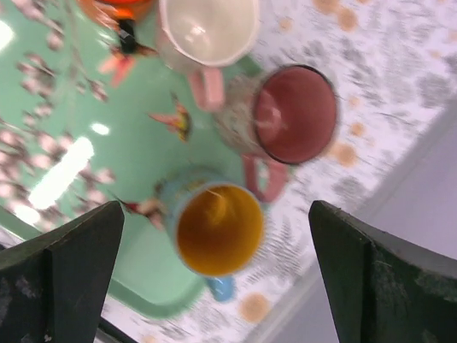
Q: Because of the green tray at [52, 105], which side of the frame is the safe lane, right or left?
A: right
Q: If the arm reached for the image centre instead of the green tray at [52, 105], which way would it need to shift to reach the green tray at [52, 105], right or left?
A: left
